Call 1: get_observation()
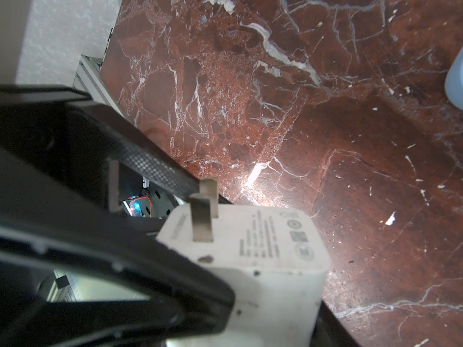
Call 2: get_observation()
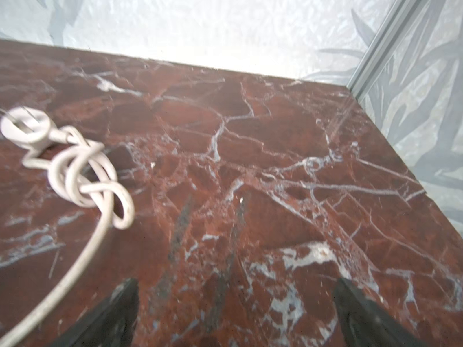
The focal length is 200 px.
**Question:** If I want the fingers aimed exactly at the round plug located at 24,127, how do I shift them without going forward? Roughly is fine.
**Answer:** left 0.19 meters / up 0.04 meters

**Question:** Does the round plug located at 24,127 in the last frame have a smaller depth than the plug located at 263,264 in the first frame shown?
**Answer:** nope

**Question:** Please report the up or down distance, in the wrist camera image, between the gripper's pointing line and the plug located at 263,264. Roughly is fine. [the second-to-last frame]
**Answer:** up 0.04 meters

